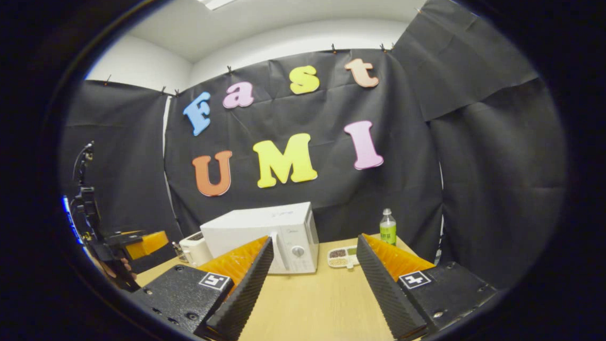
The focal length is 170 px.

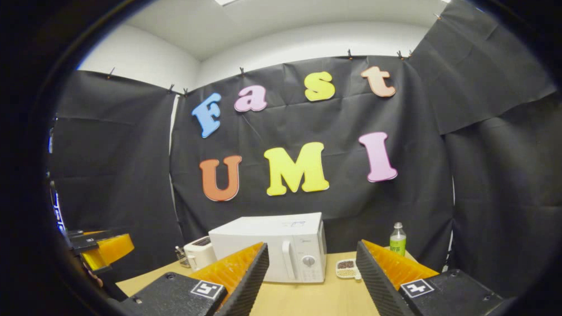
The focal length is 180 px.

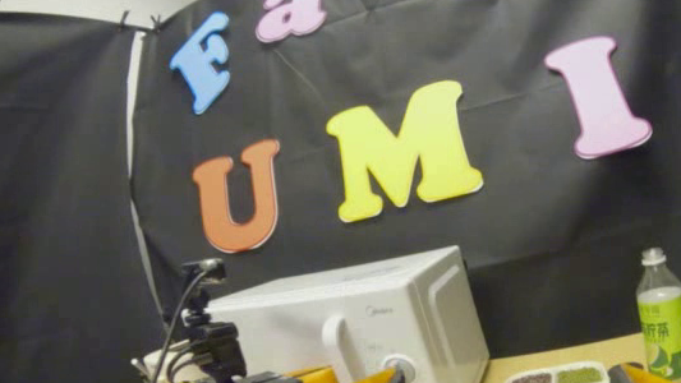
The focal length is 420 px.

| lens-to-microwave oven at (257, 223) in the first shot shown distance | 52.6 cm |
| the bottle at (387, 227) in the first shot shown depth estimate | 50.8 cm |
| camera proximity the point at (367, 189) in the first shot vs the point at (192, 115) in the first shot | the point at (367, 189) in the first shot |
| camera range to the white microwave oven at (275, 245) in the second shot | 50.5 cm |
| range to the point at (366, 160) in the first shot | 84.7 cm |
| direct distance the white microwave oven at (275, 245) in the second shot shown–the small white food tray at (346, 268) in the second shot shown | 30.9 cm |
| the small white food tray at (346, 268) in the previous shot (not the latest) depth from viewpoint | 52.3 cm |
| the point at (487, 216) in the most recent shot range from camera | 76.6 cm |
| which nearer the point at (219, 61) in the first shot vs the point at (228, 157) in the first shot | the point at (228, 157) in the first shot |
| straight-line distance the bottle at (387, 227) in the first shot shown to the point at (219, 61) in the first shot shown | 206.5 cm |
